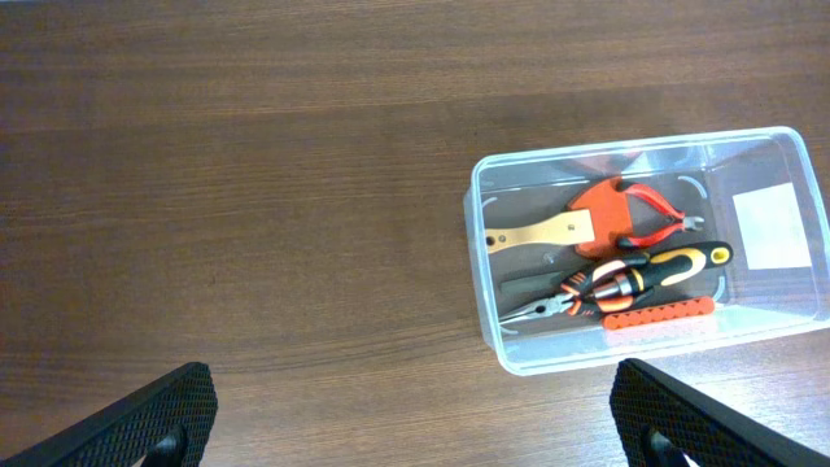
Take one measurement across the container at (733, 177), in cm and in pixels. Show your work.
True span ≈ 19.5 cm
Edges: (636, 140), (663, 356)
Span in pixels = sqrt((663 - 636)^2 + (356 - 140)^2) = 218 px
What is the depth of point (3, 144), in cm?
43.2
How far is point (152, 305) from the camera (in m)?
0.42
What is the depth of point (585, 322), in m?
0.45
